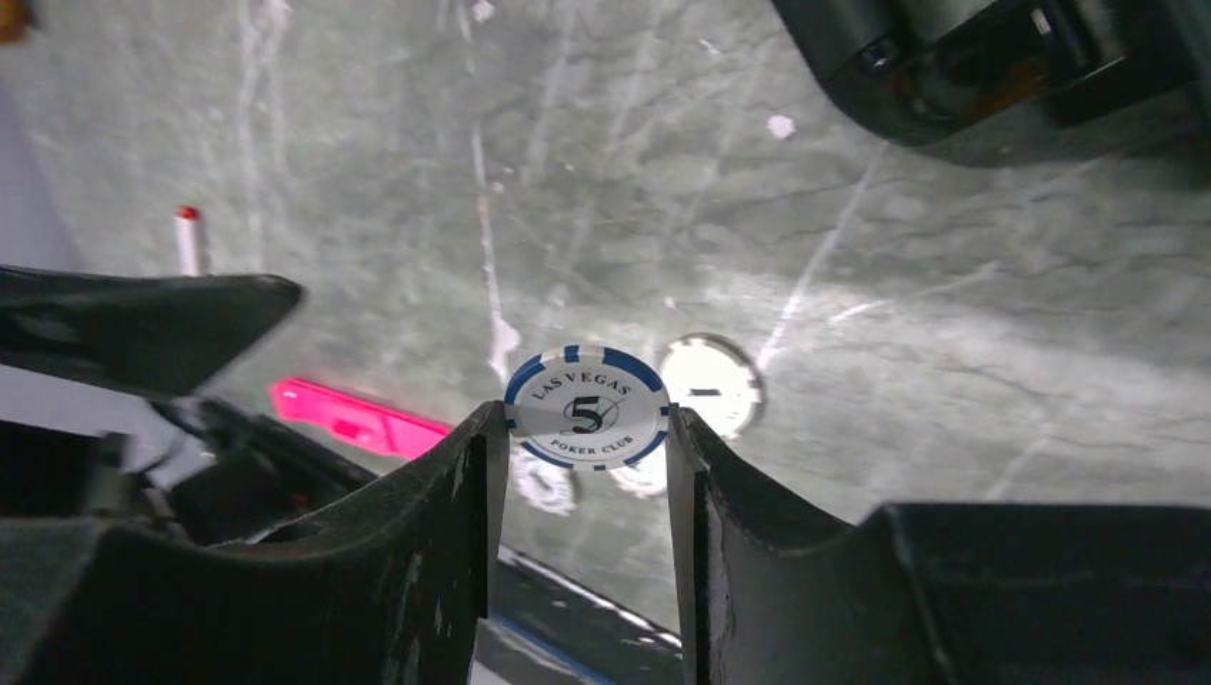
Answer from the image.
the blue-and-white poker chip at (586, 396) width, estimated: 3.8 cm.
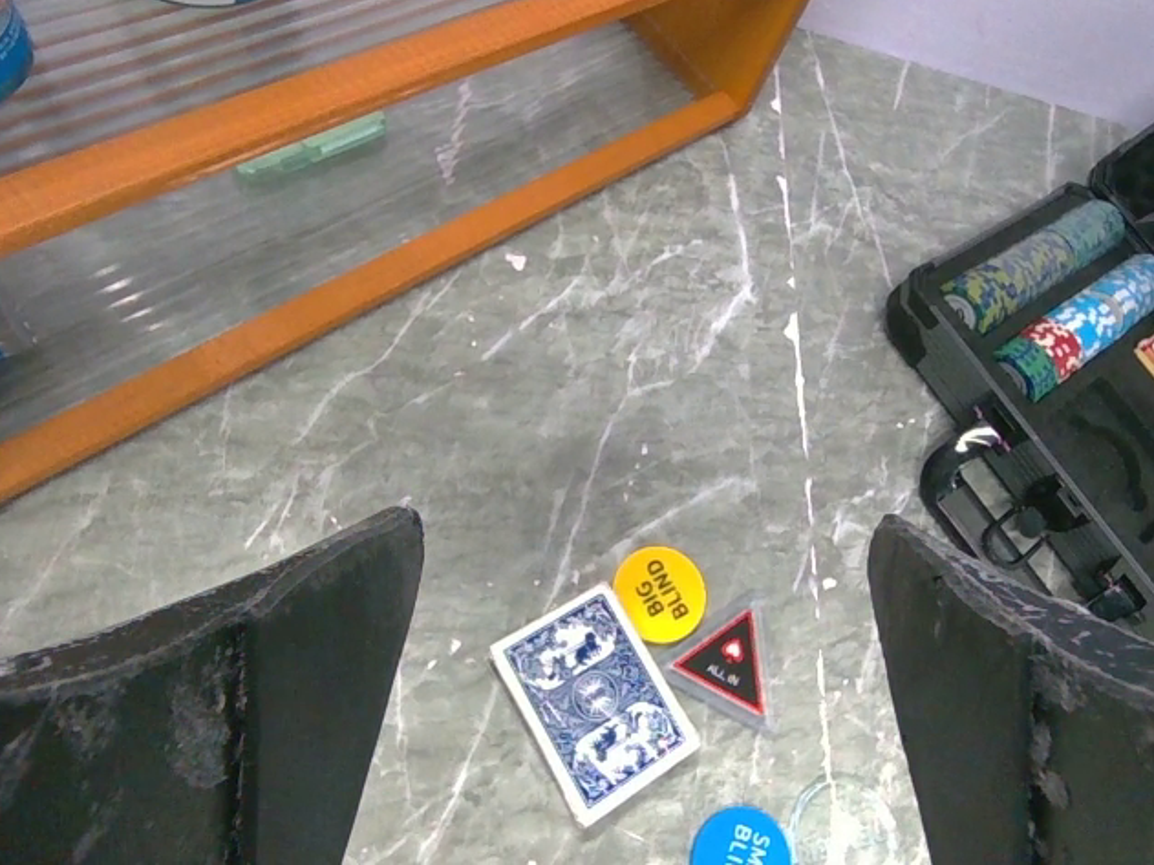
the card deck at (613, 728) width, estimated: 6.4 cm.
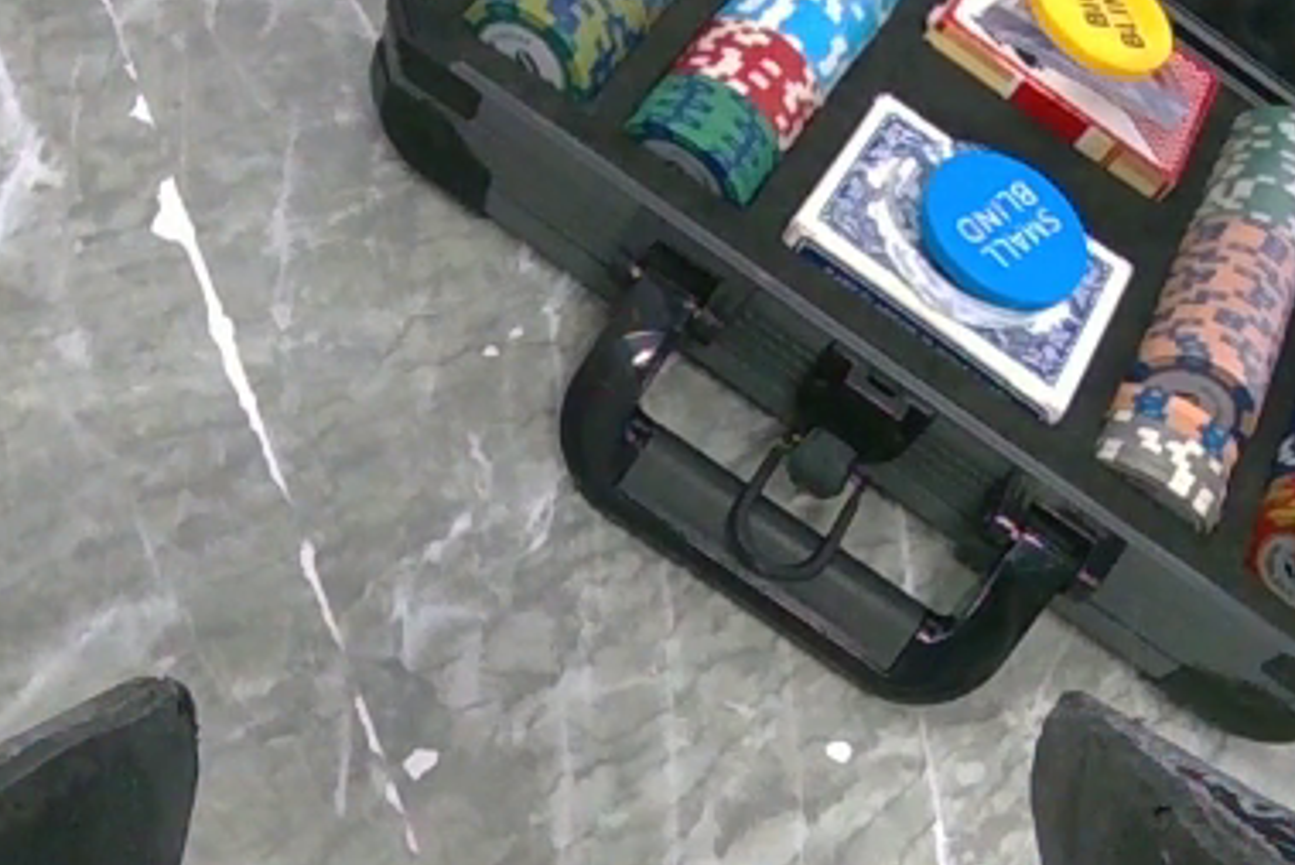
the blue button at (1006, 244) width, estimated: 5.0 cm.
